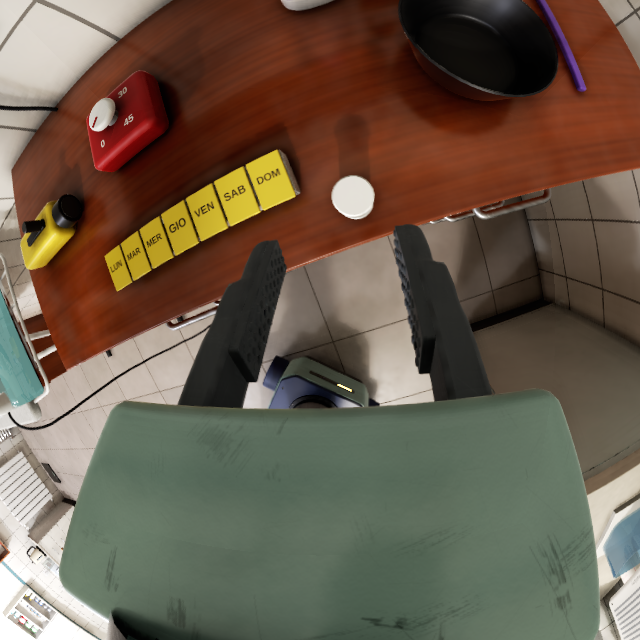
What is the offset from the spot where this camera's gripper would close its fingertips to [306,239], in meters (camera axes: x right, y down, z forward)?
(-0.019, -0.028, 0.110)

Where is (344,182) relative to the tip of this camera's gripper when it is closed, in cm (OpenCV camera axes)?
(0.8, -5.2, 5.1)

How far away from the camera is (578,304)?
73.4 centimetres

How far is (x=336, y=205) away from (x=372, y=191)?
0.025 meters

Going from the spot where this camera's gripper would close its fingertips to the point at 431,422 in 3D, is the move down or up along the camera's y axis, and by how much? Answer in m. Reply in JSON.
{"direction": "down", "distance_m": 0.052}

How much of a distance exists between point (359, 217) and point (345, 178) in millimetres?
48

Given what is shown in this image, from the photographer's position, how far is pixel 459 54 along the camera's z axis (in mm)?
164

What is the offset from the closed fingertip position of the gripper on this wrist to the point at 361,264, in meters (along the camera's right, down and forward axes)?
(0.144, -0.166, 0.950)

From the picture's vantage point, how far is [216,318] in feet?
0.294

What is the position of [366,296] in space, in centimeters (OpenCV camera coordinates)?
(17.4, -8.8, 111.1)

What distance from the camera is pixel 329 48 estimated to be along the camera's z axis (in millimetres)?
184

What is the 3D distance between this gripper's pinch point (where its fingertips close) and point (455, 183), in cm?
14.5

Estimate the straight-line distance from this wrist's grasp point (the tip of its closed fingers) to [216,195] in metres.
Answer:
0.141

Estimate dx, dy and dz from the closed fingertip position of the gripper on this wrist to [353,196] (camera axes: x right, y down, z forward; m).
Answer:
(0.014, -0.043, 0.053)

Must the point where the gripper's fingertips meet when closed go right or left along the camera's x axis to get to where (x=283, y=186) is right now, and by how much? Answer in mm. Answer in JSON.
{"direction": "left", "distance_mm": 35}

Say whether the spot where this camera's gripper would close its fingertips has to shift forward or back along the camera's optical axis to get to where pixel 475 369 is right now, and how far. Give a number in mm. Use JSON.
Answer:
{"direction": "back", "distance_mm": 70}

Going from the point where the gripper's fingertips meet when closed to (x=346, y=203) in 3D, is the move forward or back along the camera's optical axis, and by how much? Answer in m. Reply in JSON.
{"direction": "forward", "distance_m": 0.055}

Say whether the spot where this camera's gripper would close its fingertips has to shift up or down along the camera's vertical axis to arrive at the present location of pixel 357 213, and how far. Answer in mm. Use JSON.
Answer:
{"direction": "up", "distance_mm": 32}

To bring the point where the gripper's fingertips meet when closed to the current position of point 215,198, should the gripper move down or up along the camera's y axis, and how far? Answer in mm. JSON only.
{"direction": "up", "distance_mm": 60}
